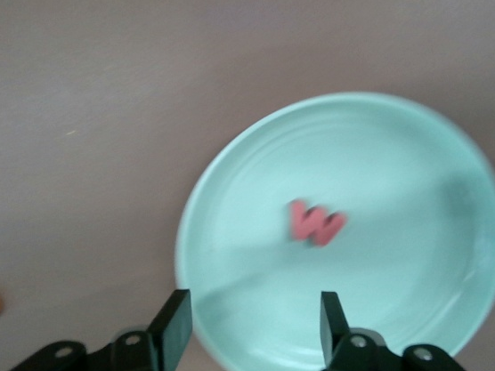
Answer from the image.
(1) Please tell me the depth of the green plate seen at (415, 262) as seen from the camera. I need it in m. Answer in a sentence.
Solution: The camera is separated from the green plate by 0.229 m.
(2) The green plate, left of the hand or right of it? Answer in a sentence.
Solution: With the gripper as reference, the green plate sits to the right.
